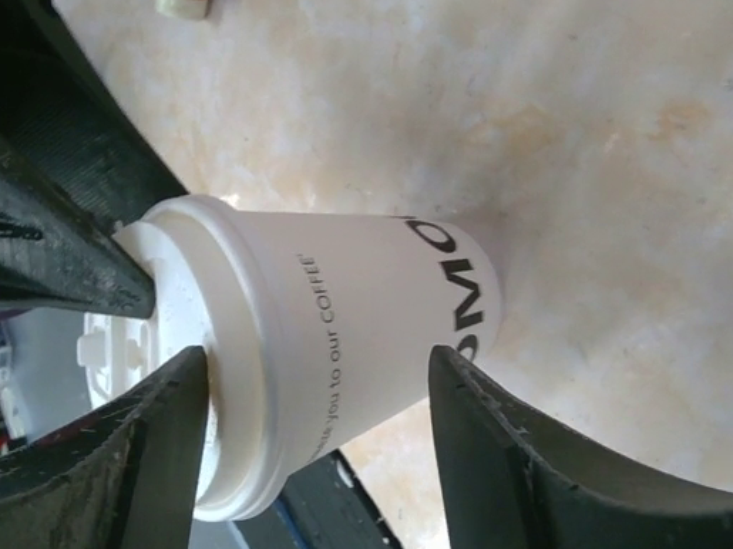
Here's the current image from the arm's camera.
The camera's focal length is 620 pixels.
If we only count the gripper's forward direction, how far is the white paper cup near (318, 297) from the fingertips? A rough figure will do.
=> 15 millimetres.
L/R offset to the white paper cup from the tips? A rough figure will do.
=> 1 millimetre to the left.
